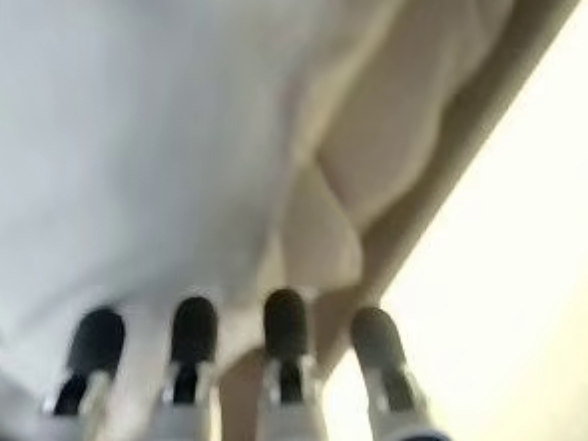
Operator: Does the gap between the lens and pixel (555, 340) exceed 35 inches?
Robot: No
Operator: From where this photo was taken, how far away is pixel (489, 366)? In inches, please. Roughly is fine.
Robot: Estimated at 19 inches.
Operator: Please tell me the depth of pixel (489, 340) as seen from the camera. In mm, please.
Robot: It's about 495 millimetres away.
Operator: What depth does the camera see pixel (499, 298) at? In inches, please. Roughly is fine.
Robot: About 19 inches from the camera.
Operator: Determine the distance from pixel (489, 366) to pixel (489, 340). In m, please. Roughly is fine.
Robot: Estimated: 0.02 metres.
